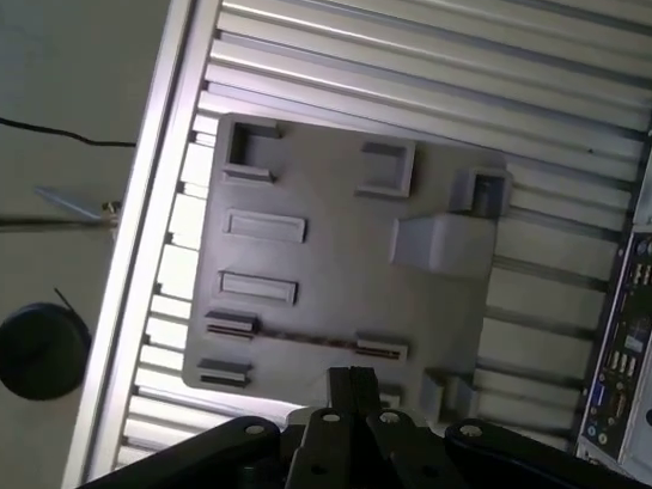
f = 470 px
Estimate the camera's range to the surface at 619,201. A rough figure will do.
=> 365 mm
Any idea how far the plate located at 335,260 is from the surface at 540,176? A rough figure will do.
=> 169 mm
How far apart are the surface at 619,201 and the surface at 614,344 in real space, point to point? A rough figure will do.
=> 109 mm
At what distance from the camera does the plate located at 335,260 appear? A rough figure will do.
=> 350 mm
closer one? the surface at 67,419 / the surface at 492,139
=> the surface at 492,139
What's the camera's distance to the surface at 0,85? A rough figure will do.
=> 1126 mm
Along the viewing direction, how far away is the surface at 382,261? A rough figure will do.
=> 352 mm
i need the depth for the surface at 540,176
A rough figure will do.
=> 362 mm
